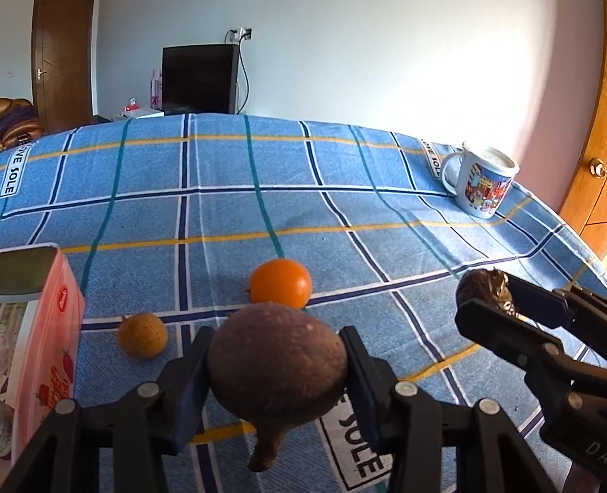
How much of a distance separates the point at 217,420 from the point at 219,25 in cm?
201.1

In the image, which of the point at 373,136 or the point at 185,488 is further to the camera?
the point at 373,136

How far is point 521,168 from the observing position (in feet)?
2.835

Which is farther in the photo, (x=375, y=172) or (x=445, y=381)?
(x=375, y=172)

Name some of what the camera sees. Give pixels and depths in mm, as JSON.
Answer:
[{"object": "open pink tin", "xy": [47, 328], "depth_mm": 97}, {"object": "orange", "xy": [279, 283], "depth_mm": 176}, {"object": "blue checked cloth", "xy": [237, 200], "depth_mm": 291}, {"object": "round brown-purple fruit", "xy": [277, 369], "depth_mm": 80}, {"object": "small tan fruit", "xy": [140, 334], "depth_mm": 130}, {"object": "black television", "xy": [198, 78], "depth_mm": 1443}]

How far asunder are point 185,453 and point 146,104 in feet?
9.505

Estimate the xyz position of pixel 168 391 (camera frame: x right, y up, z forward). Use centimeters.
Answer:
(-3.8, -4.2, 7.0)

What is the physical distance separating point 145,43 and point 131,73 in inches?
17.59

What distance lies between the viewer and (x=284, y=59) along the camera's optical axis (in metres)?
1.288

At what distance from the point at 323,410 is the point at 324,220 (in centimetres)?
21.8

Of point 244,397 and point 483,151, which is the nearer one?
point 244,397

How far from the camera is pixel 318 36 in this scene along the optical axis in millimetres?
1131

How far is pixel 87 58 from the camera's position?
8.306ft

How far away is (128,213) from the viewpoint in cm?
24.3

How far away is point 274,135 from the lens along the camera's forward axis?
1.158 ft

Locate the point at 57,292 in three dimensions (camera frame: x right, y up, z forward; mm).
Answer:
(-132, -24, 115)

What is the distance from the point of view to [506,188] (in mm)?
359

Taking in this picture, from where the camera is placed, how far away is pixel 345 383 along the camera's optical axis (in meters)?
0.091
